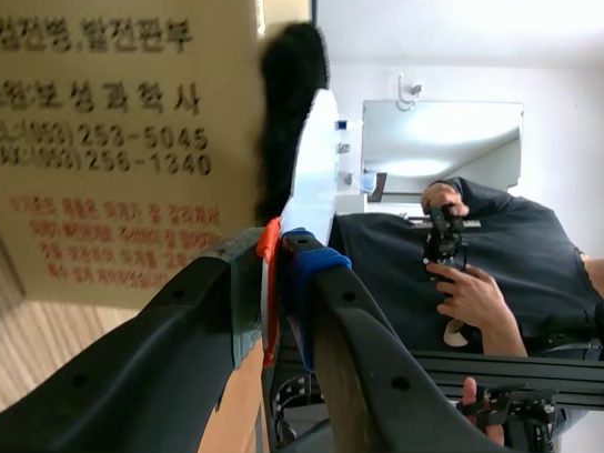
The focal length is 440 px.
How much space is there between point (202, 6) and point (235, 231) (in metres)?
0.061

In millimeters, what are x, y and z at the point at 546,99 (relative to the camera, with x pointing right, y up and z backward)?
(1412, 734, -2447)

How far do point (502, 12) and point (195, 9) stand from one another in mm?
2325

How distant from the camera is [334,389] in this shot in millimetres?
82

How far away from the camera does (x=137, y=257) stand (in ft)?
0.477

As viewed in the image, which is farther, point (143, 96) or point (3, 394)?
point (3, 394)

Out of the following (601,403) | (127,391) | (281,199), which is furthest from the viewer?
(601,403)

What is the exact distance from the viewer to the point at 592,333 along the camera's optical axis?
2.697 ft

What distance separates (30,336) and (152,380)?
0.459ft

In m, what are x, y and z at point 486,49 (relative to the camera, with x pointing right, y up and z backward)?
(1.003, 0.961, -2.321)

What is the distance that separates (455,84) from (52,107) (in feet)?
8.879

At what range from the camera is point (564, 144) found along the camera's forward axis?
7.970 ft

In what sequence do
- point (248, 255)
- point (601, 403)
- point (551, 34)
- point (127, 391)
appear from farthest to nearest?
point (551, 34)
point (601, 403)
point (248, 255)
point (127, 391)

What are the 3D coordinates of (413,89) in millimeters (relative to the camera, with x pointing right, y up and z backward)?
(658, 808, -2547)

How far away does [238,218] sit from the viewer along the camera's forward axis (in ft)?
0.430

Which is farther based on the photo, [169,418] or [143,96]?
[143,96]

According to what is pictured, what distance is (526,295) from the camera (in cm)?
88.2

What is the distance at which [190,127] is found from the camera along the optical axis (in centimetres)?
11.8

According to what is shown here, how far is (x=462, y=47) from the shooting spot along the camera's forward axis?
2.313 m

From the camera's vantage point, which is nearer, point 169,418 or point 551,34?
point 169,418

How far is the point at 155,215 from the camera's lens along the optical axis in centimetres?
13.6

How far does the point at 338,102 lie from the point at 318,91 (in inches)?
102.55

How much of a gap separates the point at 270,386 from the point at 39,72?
2.202ft
